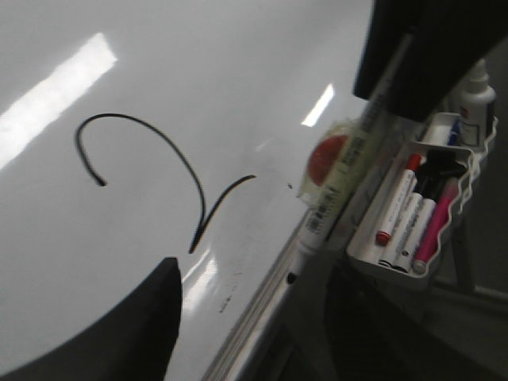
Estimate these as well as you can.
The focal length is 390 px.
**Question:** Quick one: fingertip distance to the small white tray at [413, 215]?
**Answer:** about 14.4 in

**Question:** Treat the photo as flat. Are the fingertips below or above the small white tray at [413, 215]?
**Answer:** below

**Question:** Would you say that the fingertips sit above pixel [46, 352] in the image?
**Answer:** yes

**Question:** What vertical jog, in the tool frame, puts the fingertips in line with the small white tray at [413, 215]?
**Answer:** down 4.9 in

